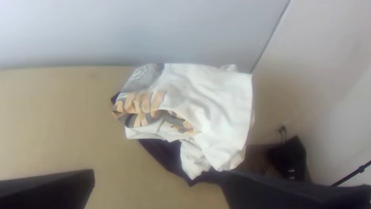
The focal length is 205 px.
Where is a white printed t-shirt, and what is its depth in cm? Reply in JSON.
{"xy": [212, 100], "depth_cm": 34.5}
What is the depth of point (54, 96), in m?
0.457
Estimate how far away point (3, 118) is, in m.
0.392
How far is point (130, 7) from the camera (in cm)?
51.7
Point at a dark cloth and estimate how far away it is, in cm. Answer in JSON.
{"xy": [167, 156], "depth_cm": 41.1}
